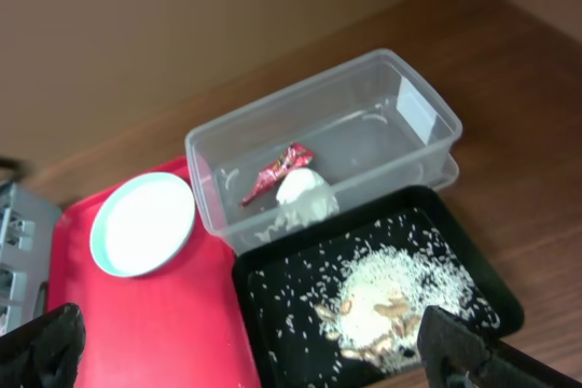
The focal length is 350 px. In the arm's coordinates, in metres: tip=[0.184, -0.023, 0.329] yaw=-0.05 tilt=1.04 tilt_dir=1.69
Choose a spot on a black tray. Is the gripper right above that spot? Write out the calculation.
Black tray: pixel (305, 355)
Spot straight below the gripper: below the image
Error right in the image: about -0.032 m
Error up in the image: about 0.042 m
Image right, in the arm's axes = (cos(yaw), sin(yaw)) = (cos(-0.05), sin(-0.05)) = (0.999, -0.050)
Image up, in the arm's axes = (-sin(yaw), cos(yaw)) = (0.050, 0.999)
Move = error right * image right + error up * image up = -0.032 * (0.999, -0.050) + 0.042 * (0.050, 0.999) = (-0.030, 0.044) m
Target = tip + move = (0.184, -0.023) + (-0.030, 0.044) = (0.154, 0.021) m
Distance to move = sqrt((-0.030)^2 + 0.044^2) = 0.053 m
Lined up (within 0.02 m)? 0.053 >= 0.02, so no
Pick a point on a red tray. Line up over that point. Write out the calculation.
Red tray: pixel (166, 334)
Spot straight below the gripper: below the image
Error right in the image: about -0.214 m
Error up in the image: about 0.072 m
Image right, in the arm's axes = (cos(yaw), sin(yaw)) = (cos(-0.05), sin(-0.05)) = (0.999, -0.050)
Image up, in the arm's axes = (-sin(yaw), cos(yaw)) = (0.050, 0.999)
Move = error right * image right + error up * image up = -0.214 * (0.999, -0.050) + 0.072 * (0.050, 0.999) = (-0.210, 0.083) m
Target = tip + move = (0.184, -0.023) + (-0.210, 0.083) = (-0.026, 0.060) m
Distance to move = sqrt((-0.210)^2 + 0.083^2) = 0.226 m
Lined up to begin with (within 0.02 m)? 0.226 >= 0.02, so no
